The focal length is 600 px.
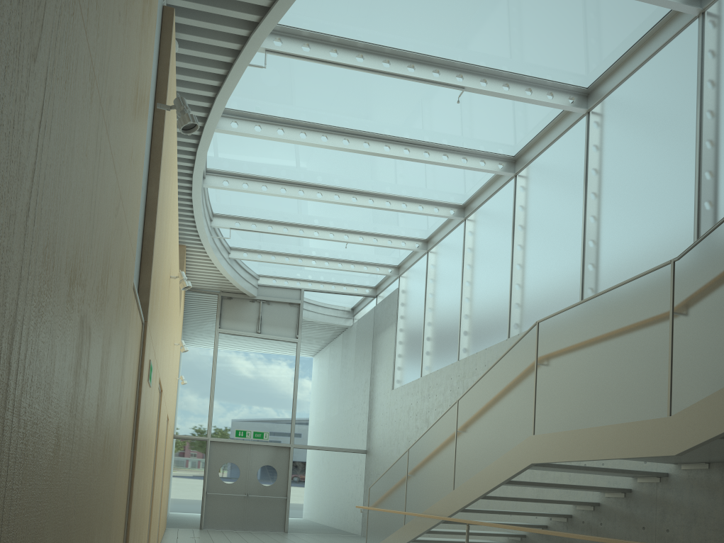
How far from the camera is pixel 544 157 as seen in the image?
9157mm

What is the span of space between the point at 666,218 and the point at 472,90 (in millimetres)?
2742

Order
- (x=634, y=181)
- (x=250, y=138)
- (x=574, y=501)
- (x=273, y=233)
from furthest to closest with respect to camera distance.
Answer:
(x=273, y=233) > (x=250, y=138) > (x=634, y=181) > (x=574, y=501)

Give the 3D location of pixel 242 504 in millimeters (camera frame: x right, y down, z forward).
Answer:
(-2871, 5375, 13450)

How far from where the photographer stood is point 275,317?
15.2 metres

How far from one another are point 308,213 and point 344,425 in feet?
18.4

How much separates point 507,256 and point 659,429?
19.8 feet

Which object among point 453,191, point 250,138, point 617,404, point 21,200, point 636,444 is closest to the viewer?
point 21,200

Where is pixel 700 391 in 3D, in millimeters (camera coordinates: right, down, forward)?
(1990, 684, 3489)

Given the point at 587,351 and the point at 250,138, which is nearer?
the point at 587,351

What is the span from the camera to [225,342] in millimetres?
14606

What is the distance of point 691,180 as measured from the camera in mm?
6284

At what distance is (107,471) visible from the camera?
2222 mm

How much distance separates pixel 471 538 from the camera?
8685 mm

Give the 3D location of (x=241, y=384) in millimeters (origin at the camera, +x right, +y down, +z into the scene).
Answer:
(-2906, 2644, 14371)

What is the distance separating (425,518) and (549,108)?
5.50 meters

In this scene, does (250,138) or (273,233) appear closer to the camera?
(250,138)

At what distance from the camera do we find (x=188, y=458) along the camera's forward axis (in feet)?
44.1

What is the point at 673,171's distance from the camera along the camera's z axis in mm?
6569

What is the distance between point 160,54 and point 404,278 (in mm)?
10133

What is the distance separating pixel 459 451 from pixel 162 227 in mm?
3714

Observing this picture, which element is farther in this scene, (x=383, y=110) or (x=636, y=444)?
(x=383, y=110)

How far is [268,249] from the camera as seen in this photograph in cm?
1367
